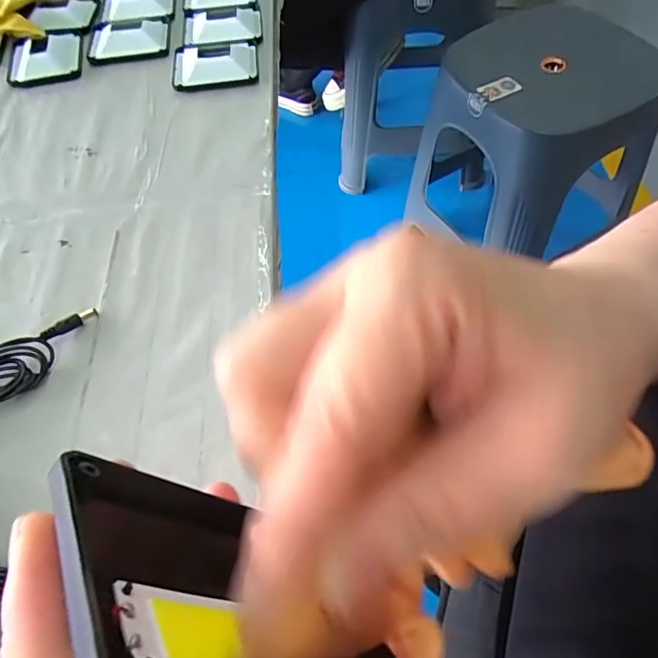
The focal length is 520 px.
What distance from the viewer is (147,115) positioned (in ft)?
1.523

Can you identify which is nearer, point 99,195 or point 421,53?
point 99,195

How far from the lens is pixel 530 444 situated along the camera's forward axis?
0.108 meters

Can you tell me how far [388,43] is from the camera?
1117 mm

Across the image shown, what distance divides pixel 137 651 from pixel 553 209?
111.5 centimetres

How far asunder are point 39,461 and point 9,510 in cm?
2.8

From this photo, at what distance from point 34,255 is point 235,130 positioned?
191 millimetres

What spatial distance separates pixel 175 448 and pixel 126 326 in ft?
0.314

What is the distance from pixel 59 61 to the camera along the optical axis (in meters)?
0.499

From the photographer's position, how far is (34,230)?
15.75 inches

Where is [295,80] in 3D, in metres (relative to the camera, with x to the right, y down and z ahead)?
(-0.098, -0.725, 1.514)

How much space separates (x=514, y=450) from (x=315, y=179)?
56.93 inches

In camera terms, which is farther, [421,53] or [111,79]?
[421,53]

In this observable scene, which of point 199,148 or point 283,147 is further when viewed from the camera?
point 283,147

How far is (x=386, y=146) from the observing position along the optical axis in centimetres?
135.7

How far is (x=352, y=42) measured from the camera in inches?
43.71

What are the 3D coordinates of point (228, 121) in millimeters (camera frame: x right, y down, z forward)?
(-88, -182, 455)

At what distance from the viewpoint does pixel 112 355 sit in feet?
1.101

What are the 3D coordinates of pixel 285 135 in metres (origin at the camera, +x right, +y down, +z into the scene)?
(-0.126, -0.559, 1.502)

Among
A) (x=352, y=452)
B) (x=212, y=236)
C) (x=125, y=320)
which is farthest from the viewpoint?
(x=212, y=236)

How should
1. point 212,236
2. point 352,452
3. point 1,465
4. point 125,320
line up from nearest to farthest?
point 352,452 → point 1,465 → point 125,320 → point 212,236

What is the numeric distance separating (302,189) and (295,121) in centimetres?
27.7

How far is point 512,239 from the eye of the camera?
1.093m
